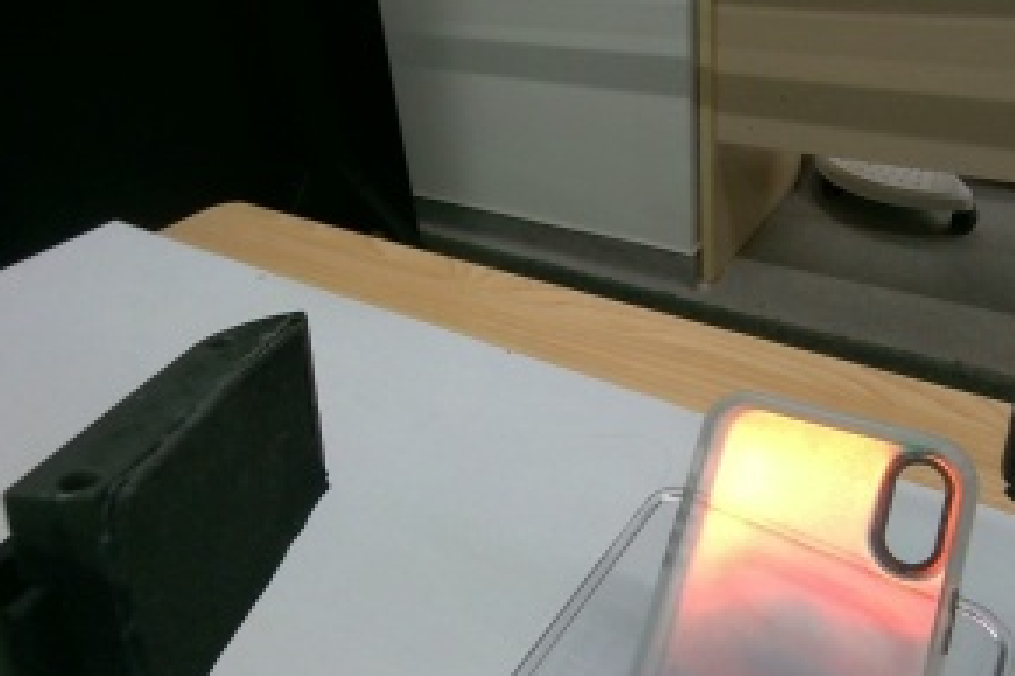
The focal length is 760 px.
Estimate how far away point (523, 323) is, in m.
0.477
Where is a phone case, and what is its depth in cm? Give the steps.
Pixel: (803, 618)
Edge pixels: (669, 548), (955, 616)
Apparent size = sqrt((955 - 669)^2 + (616 - 548)^2) = 294 px
Actual size ≈ 7.3 cm
Distance = focal length * actual size / apparent size = 760 * 7.3 / 294 = 18.9 cm
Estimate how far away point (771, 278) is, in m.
1.623
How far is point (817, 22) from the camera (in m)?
1.252
